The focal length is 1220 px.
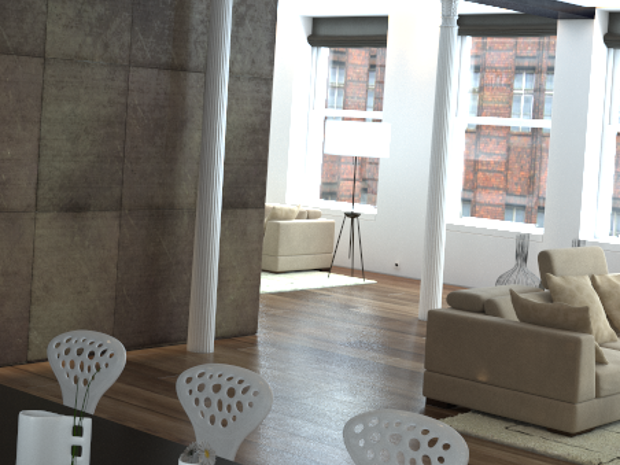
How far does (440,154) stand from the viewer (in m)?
10.9

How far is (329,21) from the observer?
14970 mm

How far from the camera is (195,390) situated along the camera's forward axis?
4244 mm

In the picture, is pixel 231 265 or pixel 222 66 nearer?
pixel 222 66

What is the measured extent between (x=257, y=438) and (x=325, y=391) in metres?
1.34

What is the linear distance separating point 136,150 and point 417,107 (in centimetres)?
604

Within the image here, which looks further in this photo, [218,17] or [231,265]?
[231,265]

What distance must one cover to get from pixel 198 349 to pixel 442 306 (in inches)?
152

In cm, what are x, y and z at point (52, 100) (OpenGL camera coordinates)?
(-167, 86, -778)

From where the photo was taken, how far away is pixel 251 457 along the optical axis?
6.19 meters

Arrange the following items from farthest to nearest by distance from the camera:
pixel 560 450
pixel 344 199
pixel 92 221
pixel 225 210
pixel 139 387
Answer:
pixel 344 199 → pixel 225 210 → pixel 92 221 → pixel 139 387 → pixel 560 450

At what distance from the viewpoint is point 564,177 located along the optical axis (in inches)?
505

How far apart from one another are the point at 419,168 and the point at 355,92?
152 centimetres

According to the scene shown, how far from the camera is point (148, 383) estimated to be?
7622 millimetres

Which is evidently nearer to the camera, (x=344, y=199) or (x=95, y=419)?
(x=95, y=419)

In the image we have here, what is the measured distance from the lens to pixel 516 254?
12.3 metres

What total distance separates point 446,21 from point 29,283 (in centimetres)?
482

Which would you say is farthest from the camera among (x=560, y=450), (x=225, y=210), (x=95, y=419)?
(x=225, y=210)

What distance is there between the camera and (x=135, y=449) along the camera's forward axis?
11.4 feet

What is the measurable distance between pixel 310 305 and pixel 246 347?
7.89 feet

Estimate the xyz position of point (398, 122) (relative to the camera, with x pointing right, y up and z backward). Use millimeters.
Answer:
(998, 1256, -14057)

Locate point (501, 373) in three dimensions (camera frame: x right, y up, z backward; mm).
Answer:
(1099, -815, -7366)

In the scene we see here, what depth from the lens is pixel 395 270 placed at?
14.1 m
